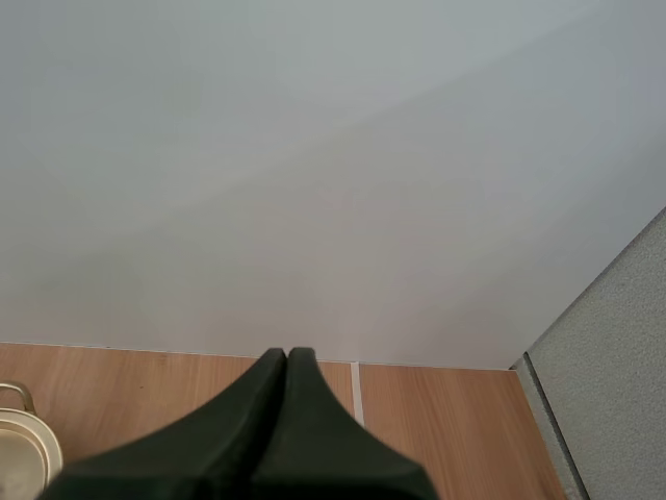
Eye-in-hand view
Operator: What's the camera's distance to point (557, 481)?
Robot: around 535 millimeters
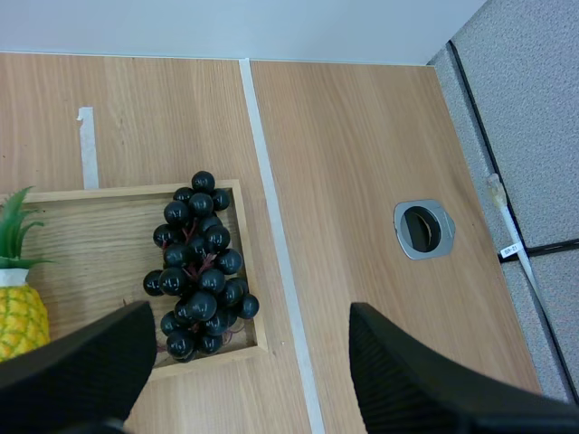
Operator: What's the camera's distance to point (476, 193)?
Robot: around 444 millimeters
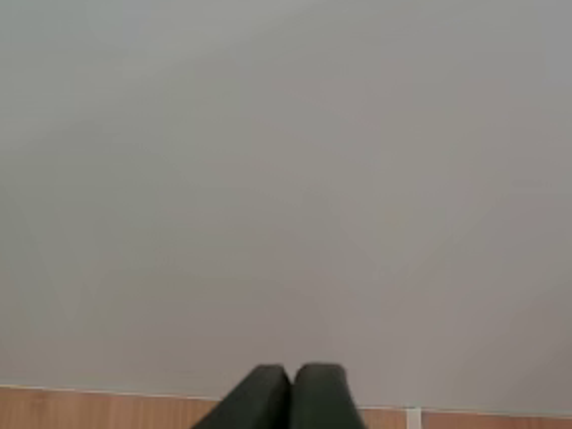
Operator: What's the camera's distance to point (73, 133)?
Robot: around 408 millimeters
